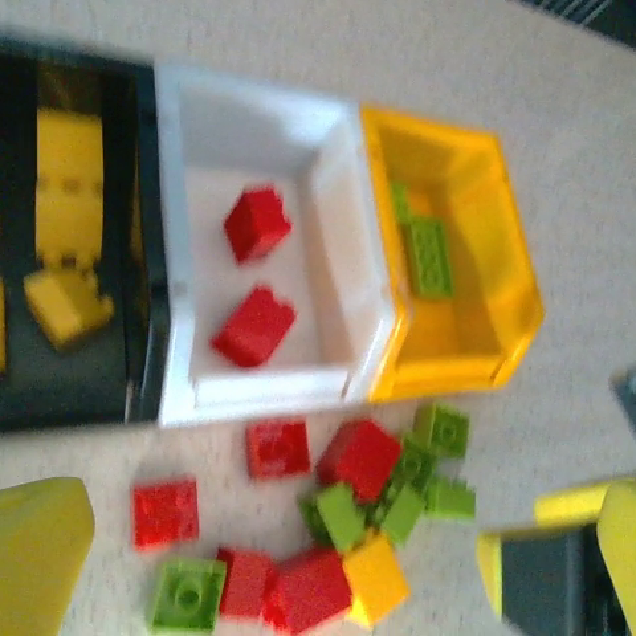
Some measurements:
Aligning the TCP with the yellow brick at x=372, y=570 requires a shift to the right.
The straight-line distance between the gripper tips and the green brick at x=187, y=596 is 8.2 in.
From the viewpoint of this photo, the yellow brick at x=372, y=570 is 11.4 in away.
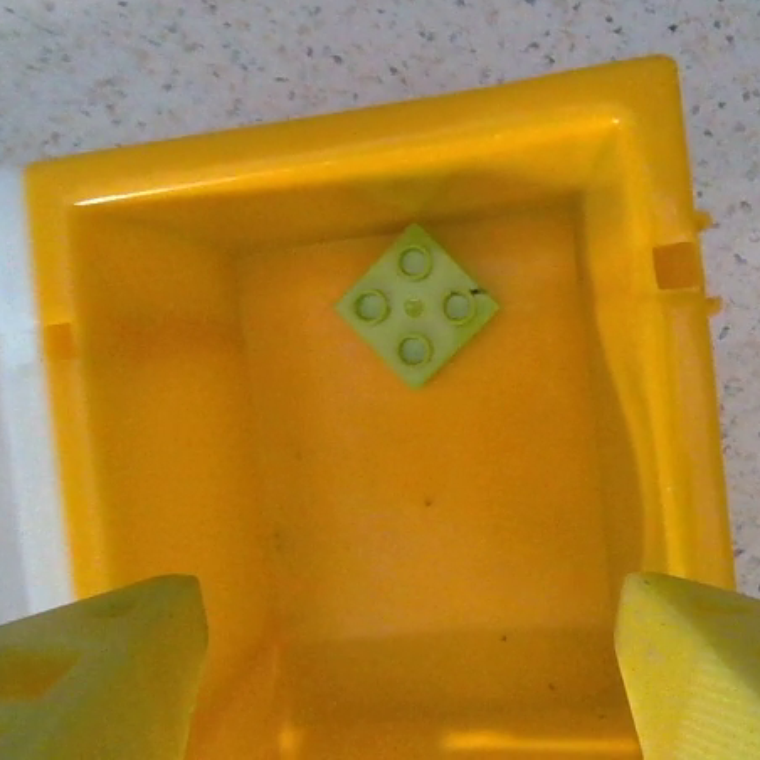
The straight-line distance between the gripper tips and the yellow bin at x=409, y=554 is 4.0 in.
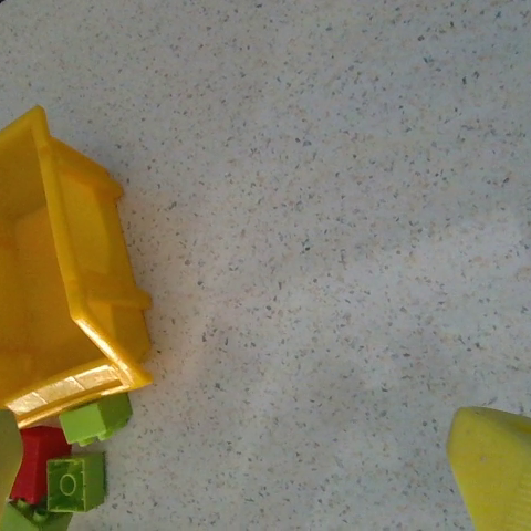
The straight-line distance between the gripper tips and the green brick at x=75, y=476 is 9.2 in.
